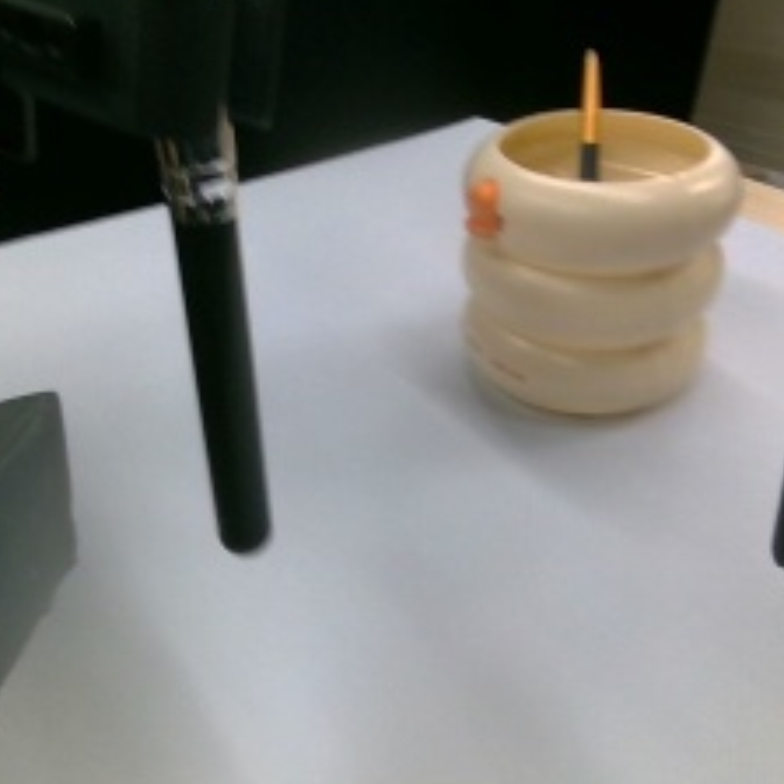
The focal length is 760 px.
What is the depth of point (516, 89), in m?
1.050
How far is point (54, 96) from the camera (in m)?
0.122
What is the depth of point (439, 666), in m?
0.225
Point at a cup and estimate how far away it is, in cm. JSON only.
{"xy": [589, 250], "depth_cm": 26.1}
